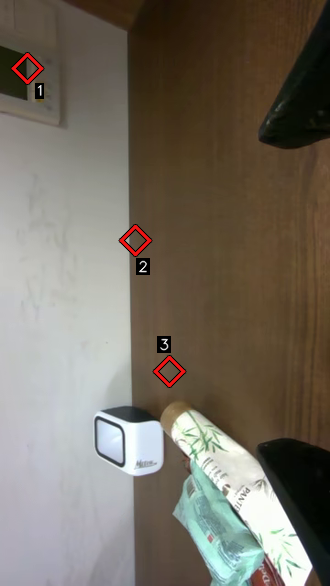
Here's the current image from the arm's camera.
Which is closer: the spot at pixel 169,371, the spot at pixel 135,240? the spot at pixel 169,371
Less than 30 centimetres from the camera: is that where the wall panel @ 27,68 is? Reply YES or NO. NO
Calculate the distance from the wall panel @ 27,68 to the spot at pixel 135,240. 36 centimetres
